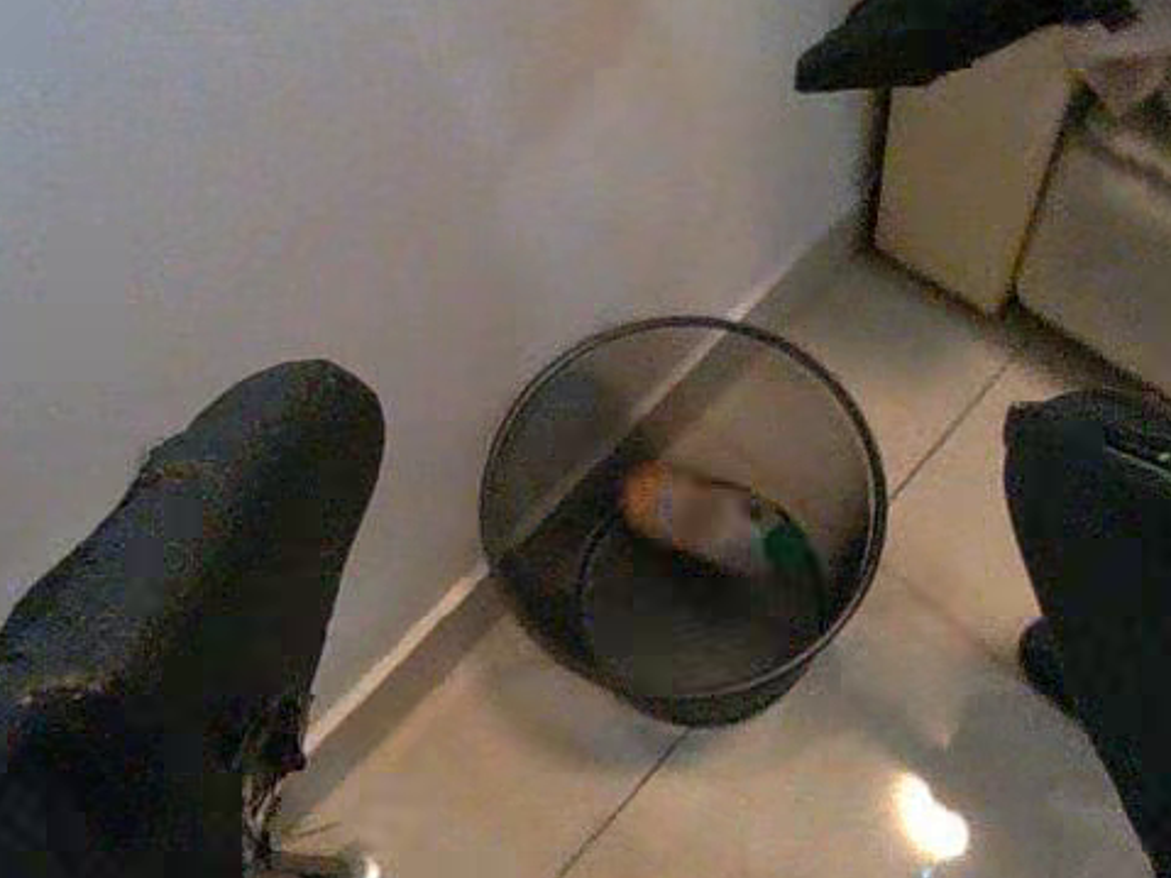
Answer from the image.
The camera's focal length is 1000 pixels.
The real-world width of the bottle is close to 7 cm.
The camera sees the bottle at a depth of 80 cm.
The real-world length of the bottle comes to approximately 16 cm.
